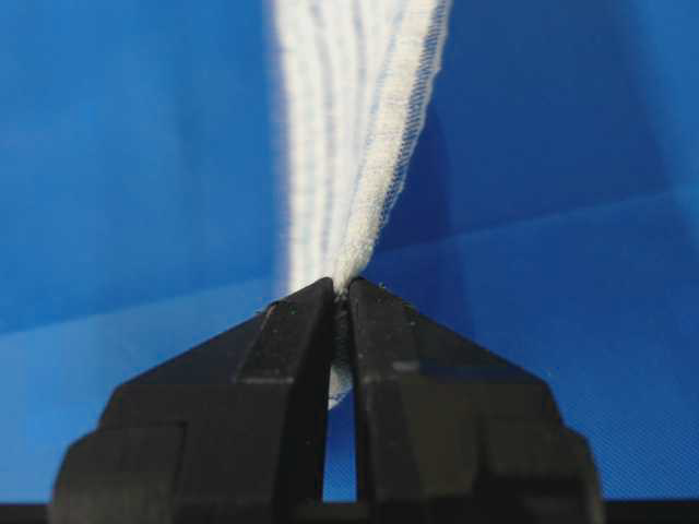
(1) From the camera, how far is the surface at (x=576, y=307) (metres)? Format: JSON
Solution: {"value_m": 0.27}
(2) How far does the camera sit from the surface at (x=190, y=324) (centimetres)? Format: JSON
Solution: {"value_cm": 31}
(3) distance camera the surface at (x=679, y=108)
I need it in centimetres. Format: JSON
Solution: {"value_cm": 29}
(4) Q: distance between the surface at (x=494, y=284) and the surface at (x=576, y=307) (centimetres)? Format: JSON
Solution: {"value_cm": 3}
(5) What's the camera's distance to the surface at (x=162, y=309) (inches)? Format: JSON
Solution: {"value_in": 13}
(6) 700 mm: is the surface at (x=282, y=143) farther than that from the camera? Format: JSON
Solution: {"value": false}
